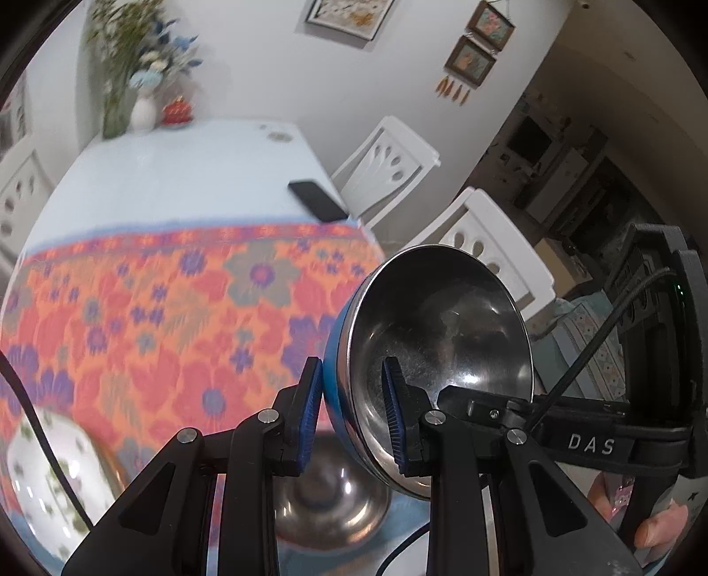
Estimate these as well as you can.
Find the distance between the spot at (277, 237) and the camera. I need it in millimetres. It's about 467 mm away.
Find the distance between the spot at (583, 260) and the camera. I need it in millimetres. It's about 3065 mm away.
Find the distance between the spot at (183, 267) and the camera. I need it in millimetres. It's about 359 mm away.
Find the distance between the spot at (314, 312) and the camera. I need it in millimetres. It's about 401 mm away.
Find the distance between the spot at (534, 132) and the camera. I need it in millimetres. It's about 2805 mm away.
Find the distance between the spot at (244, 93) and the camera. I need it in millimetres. It's about 706 mm away.
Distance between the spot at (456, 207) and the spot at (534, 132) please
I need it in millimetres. 3922 mm
